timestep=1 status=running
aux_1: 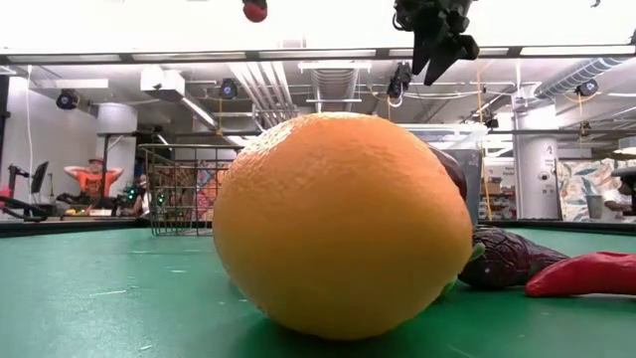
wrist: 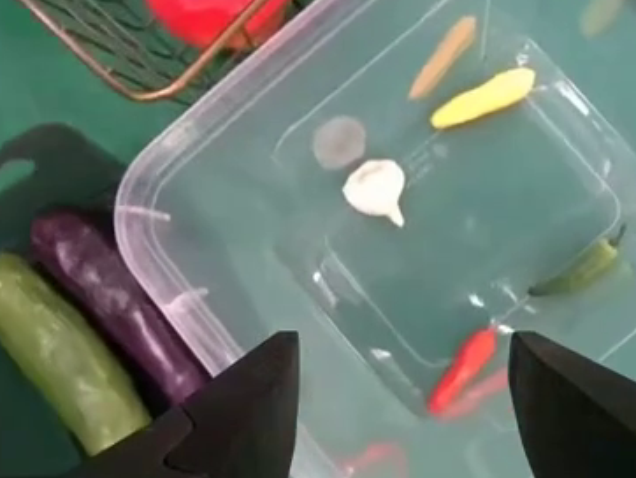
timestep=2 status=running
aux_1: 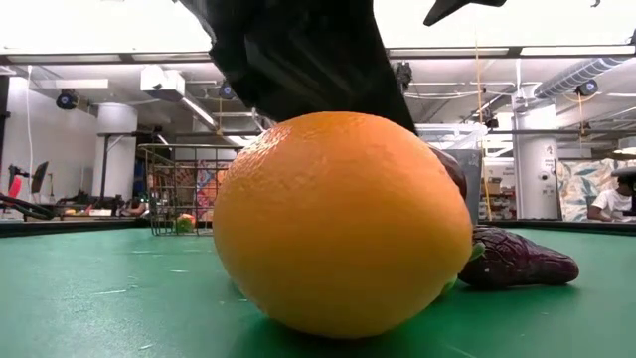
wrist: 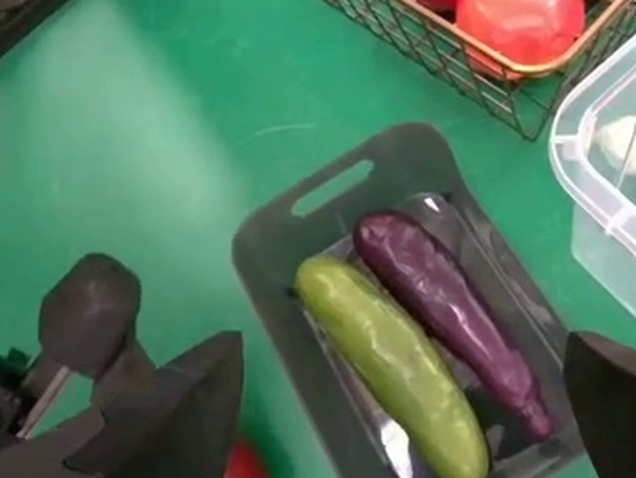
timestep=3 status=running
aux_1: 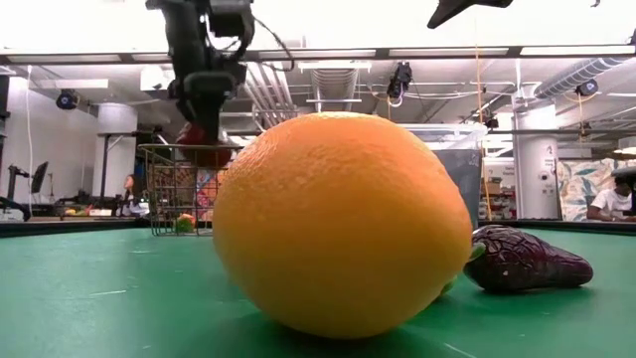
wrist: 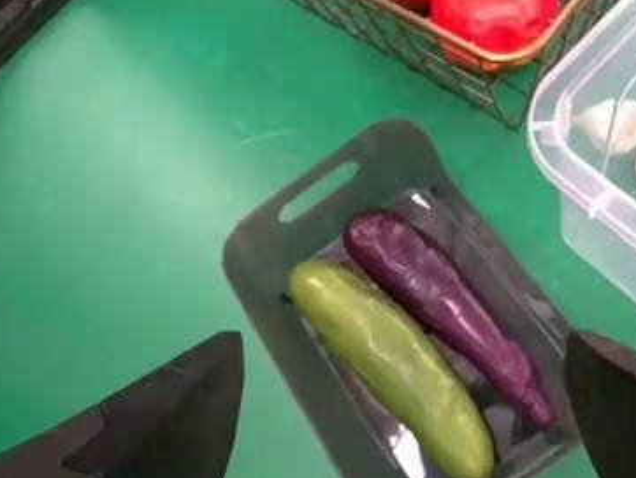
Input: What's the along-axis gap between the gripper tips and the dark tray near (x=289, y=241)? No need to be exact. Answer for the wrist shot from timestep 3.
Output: 25 centimetres
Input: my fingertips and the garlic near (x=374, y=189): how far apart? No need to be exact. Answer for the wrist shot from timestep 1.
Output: 23 centimetres
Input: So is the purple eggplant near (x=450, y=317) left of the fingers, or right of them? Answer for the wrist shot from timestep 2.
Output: right
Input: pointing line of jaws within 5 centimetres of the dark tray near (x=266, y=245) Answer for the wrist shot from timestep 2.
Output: no
